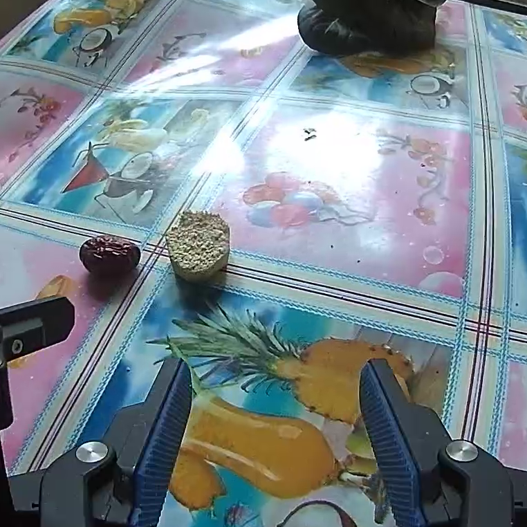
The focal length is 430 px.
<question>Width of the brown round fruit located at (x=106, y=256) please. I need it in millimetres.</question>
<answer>19</answer>
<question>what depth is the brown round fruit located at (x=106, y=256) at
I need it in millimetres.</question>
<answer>185</answer>
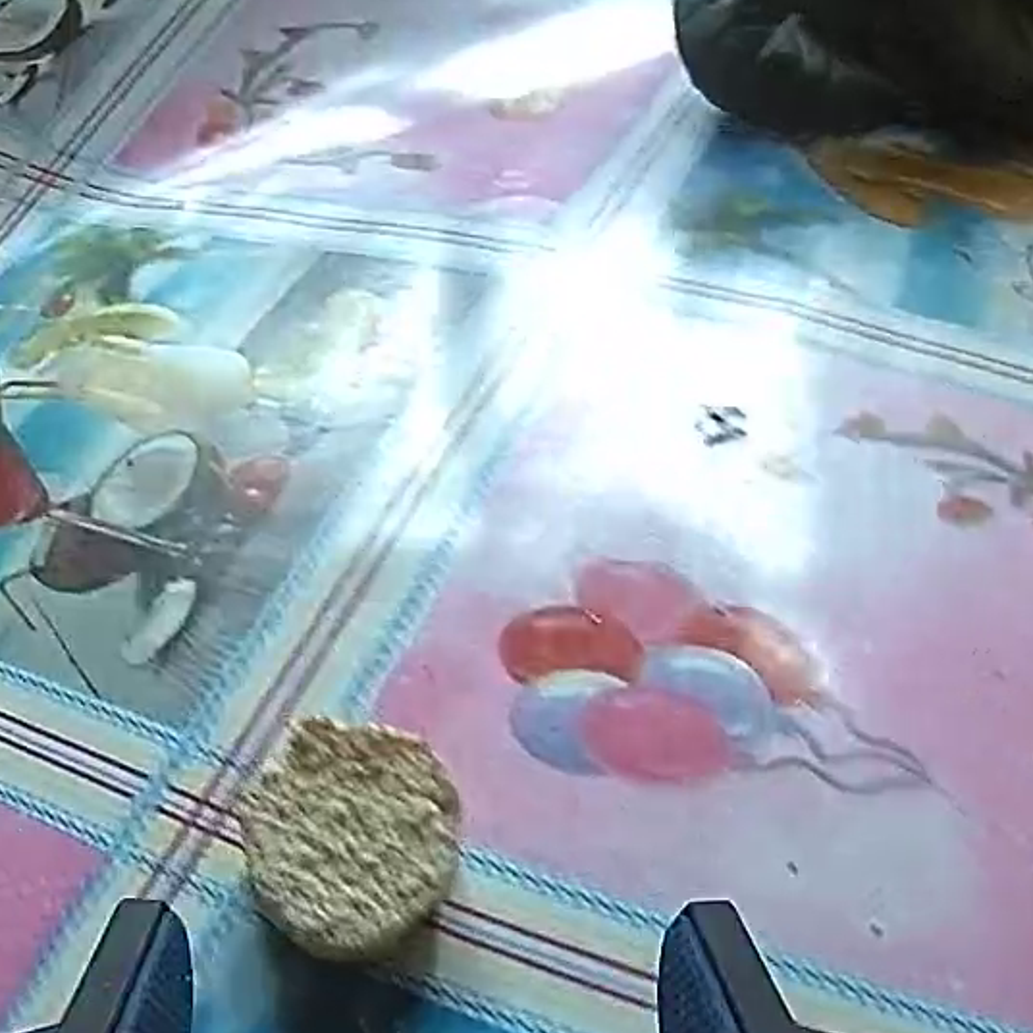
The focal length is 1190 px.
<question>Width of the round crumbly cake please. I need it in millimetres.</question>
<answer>27</answer>
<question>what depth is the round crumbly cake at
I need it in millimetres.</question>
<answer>148</answer>
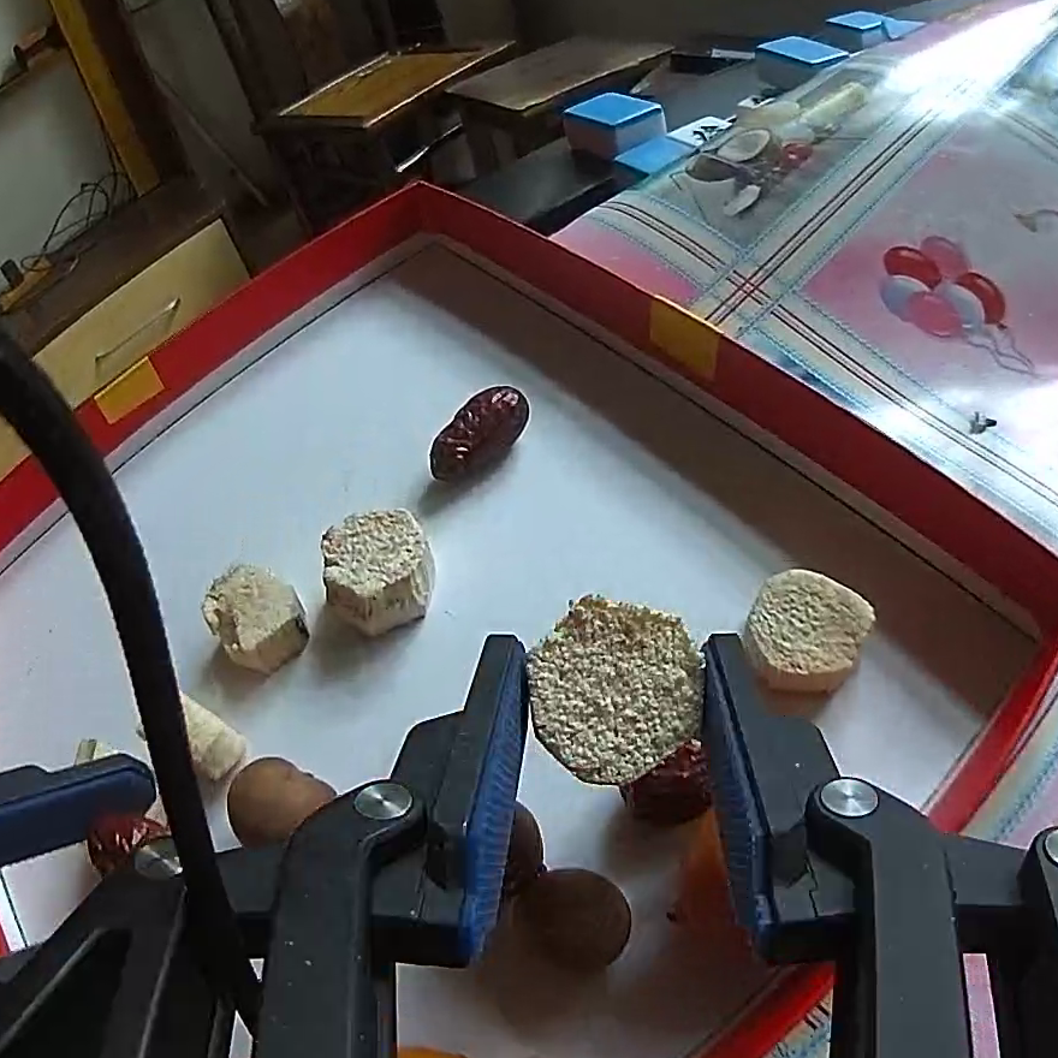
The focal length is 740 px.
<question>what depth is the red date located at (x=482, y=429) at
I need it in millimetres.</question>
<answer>196</answer>
